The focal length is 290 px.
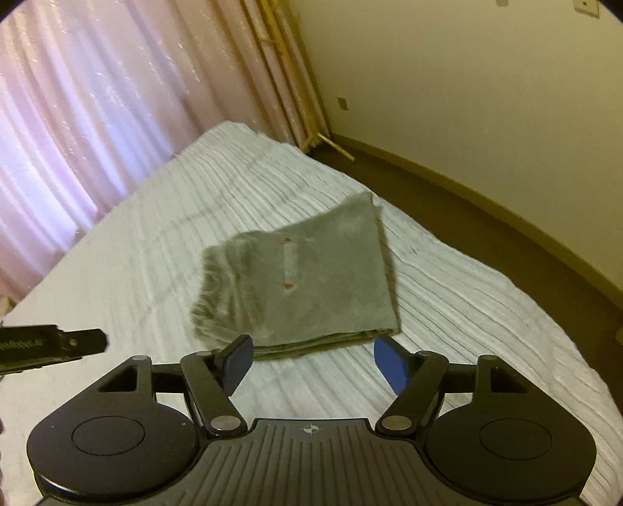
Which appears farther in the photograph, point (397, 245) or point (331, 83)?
point (331, 83)

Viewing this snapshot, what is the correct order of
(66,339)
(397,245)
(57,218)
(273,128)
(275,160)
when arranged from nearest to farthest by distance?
(66,339), (397,245), (275,160), (57,218), (273,128)

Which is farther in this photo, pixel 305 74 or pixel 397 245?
pixel 305 74

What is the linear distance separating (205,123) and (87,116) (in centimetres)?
67.0

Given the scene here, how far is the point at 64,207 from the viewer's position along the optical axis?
1160 millimetres

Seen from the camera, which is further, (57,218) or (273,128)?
(273,128)

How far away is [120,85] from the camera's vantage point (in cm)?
103.7

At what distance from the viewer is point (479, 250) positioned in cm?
113.8

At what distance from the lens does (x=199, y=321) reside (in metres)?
0.40

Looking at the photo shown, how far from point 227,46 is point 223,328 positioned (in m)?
1.54

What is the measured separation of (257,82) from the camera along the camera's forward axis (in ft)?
4.61

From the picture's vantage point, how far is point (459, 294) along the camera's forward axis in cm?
36.3

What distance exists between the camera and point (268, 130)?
5.294 ft

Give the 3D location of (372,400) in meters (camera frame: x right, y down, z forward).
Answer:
(0.081, 0.148, 0.317)

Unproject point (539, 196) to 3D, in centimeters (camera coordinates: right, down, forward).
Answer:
(93.0, -30.5, 85.5)

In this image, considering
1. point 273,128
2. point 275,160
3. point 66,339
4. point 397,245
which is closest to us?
point 66,339

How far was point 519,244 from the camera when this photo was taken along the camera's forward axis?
107.3 centimetres

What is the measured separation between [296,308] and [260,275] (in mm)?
85

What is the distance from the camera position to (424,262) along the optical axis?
1.376 ft

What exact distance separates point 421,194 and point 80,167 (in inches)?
71.09

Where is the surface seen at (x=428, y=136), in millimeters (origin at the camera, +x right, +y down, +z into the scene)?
(587, -648, 1198)

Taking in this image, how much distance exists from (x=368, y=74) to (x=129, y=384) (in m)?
1.56

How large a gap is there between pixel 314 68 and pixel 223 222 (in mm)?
1424
